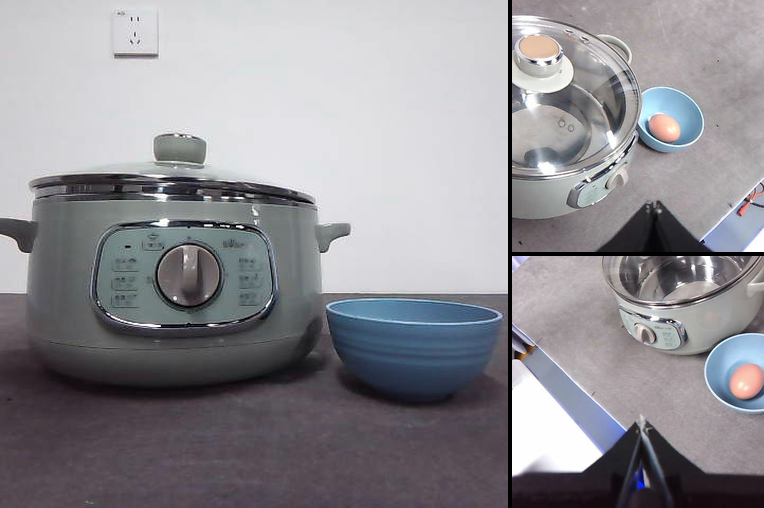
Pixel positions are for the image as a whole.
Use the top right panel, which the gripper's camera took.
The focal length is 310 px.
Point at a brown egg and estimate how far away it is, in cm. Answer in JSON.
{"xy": [663, 127], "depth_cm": 49.9}
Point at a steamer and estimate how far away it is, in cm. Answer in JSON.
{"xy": [525, 182], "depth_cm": 31.1}
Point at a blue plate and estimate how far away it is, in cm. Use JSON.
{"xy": [693, 117], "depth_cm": 52.6}
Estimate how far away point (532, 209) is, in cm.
35.8
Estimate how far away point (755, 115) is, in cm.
63.2
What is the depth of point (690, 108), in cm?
53.0
